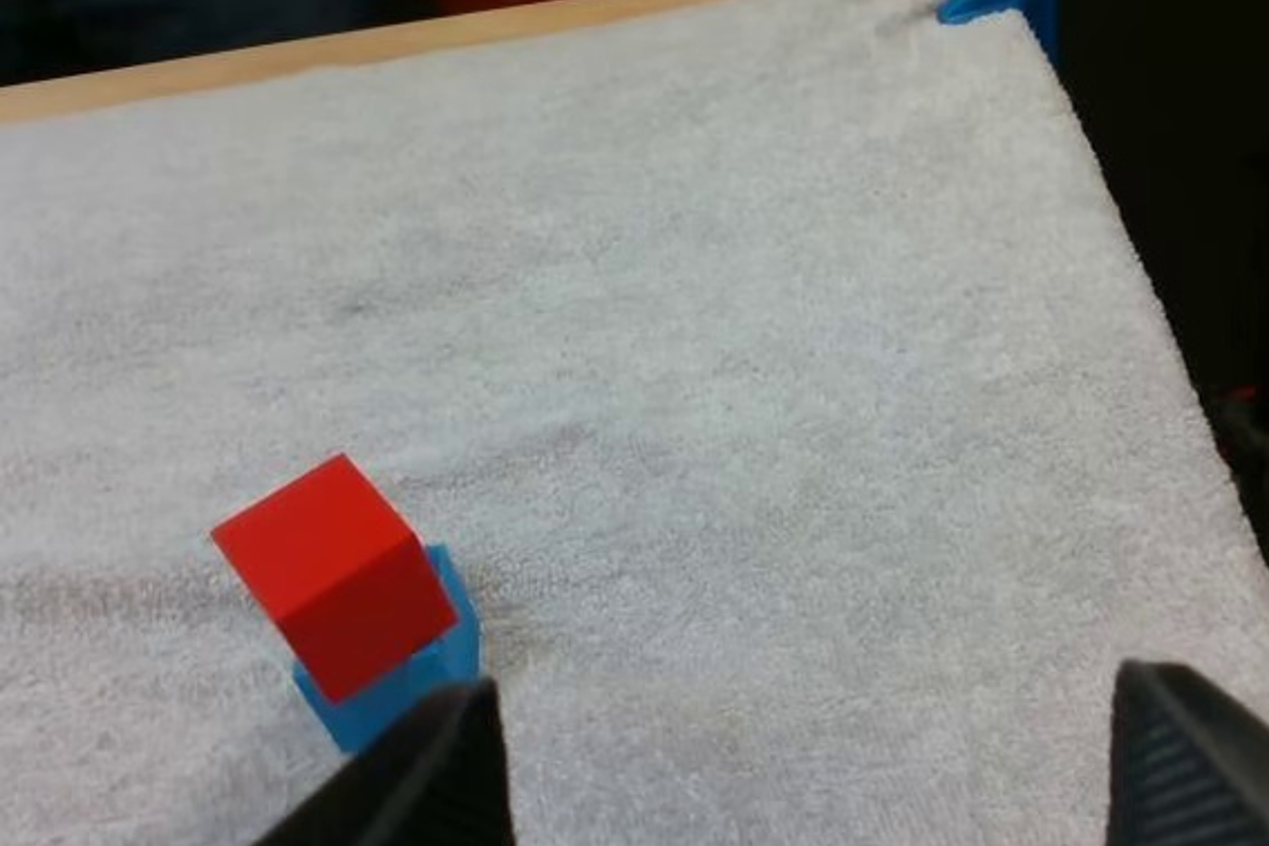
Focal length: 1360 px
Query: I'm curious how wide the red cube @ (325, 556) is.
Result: The width across the red cube @ (325, 556) works out to 1.5 inches.
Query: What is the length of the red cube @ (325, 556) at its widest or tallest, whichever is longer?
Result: The longest visible dimension of the red cube @ (325, 556) is 2.2 inches.
